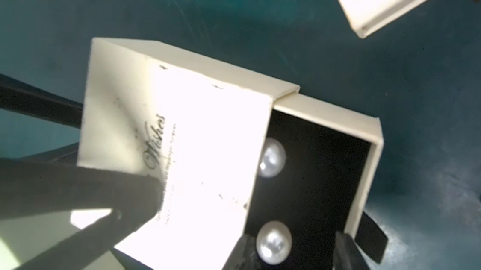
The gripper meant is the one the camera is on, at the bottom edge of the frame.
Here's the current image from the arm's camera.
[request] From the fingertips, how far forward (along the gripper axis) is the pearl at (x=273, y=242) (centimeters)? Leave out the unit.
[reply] 0.7
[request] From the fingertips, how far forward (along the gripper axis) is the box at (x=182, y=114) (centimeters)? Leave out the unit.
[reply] 2.7
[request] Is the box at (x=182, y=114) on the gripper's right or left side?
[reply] left
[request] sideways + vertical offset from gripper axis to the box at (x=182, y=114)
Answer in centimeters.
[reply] left: 3.7; up: 3.5
